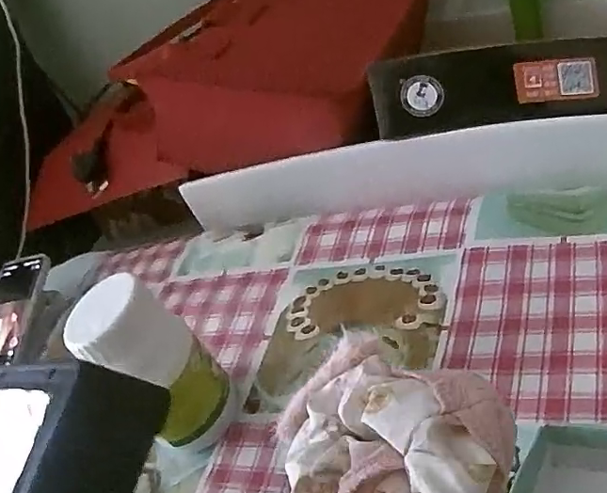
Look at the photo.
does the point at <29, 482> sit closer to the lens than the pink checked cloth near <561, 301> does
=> yes
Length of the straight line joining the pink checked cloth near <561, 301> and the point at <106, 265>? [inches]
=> 16.9
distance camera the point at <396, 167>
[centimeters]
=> 44.0
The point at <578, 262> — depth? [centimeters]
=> 30.3
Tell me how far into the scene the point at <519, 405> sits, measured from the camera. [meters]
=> 0.250
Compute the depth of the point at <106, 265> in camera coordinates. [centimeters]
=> 55.7
